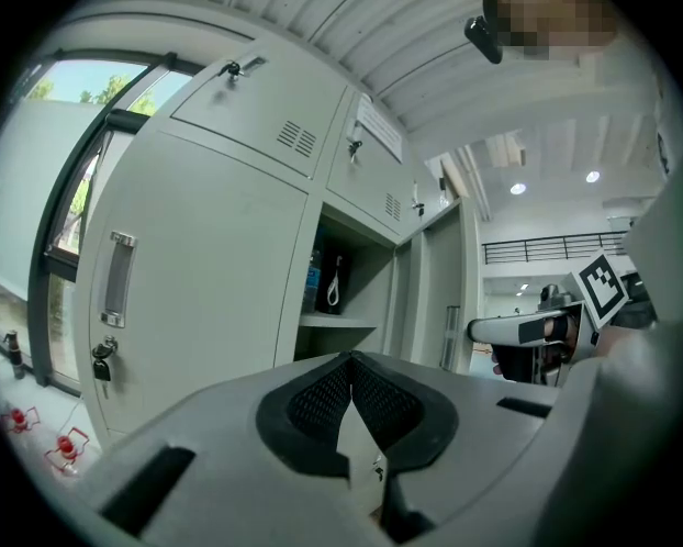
- Of the bottle located at [313, 280] and pixel [275, 247], which lies nearer to the camera?
- Pixel [275, 247] is closer to the camera.
- How do pixel [467, 223] and pixel [368, 152] compare, which is closer to the camera?
- Pixel [467, 223] is closer to the camera.
- Which of pixel [320, 345] and pixel [199, 270] is at the greater distance from the camera?
- My answer is pixel [320, 345].
- Estimate the distance between the camera and pixel [348, 121]. (Unit: millimetres)
- The camera is 331 mm from pixel [348, 121].
- Pixel [235, 309] is how far from the camera? (Unit: millimetres)
- The camera is 193 mm from pixel [235, 309].
